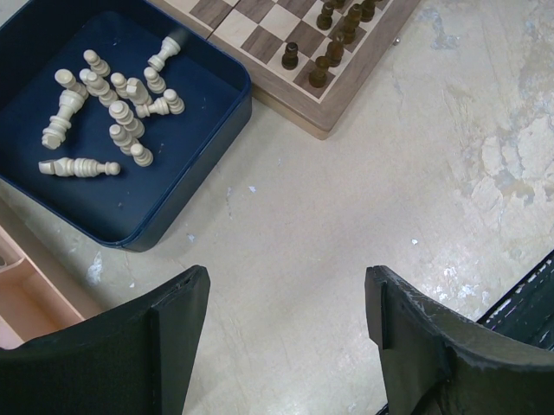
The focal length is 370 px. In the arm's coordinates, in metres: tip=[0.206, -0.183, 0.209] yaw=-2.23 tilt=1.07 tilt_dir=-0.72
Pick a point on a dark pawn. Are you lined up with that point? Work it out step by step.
Dark pawn: at (317, 77)
Going straight down, the gripper lands at: (276, 287)
Error right in the picture: about 0.032 m
Error up in the picture: about 0.191 m
Picture right, in the arm's axes = (cos(yaw), sin(yaw)) = (cos(-2.23), sin(-2.23)) = (-0.612, -0.790)
Picture up, in the arm's axes = (-sin(yaw), cos(yaw)) = (0.790, -0.612)
Move = error right * picture right + error up * picture up = 0.032 * (-0.612, -0.790) + 0.191 * (0.790, -0.612) = (0.131, -0.142) m
Goal = tip + move = (0.206, -0.183) + (0.131, -0.142) = (0.337, -0.325) m
Distance to move = sqrt(0.131^2 + (-0.142)^2) = 0.193 m
Lined up (within 0.02 m)? 0.193 >= 0.02, so no
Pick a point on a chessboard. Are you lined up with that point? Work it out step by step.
Chessboard: at (250, 26)
Going straight down, the gripper lands at: (276, 287)
Error right in the picture: about -0.032 m
Error up in the picture: about 0.244 m
Picture right, in the arm's axes = (cos(yaw), sin(yaw)) = (cos(-2.23), sin(-2.23)) = (-0.612, -0.790)
Picture up, in the arm's axes = (-sin(yaw), cos(yaw)) = (0.790, -0.612)
Move = error right * picture right + error up * picture up = -0.032 * (-0.612, -0.790) + 0.244 * (0.790, -0.612) = (0.212, -0.124) m
Goal = tip + move = (0.206, -0.183) + (0.212, -0.124) = (0.418, -0.307) m
Distance to move = sqrt(0.212^2 + (-0.124)^2) = 0.246 m
Lined up (within 0.02 m)? 0.246 >= 0.02, so no
